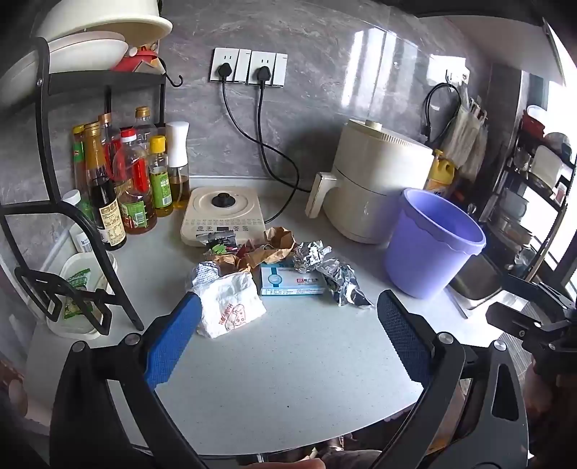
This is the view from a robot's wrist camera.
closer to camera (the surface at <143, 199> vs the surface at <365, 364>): surface at <365, 364>
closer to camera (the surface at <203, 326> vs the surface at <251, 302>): surface at <203, 326>
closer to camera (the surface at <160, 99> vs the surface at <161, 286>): surface at <161, 286>
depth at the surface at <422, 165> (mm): 401
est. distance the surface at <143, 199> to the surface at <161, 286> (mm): 188
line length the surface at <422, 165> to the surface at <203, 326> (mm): 503
